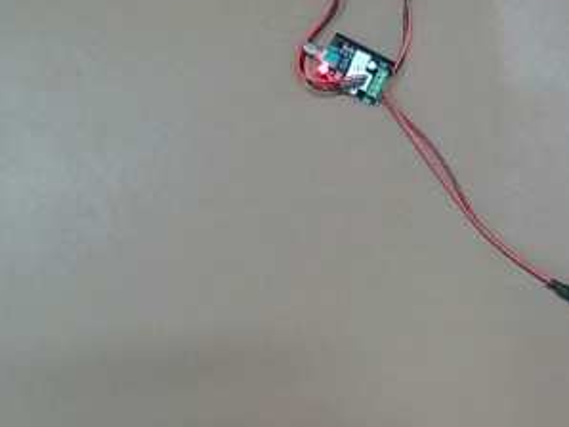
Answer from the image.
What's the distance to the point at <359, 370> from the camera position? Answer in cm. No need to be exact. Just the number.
57
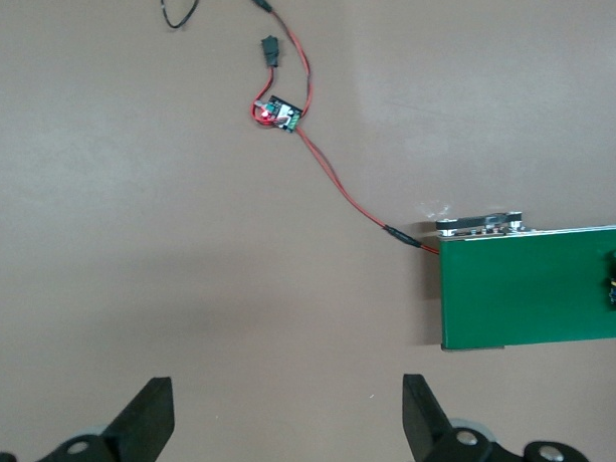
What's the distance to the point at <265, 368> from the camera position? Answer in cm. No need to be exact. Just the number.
61
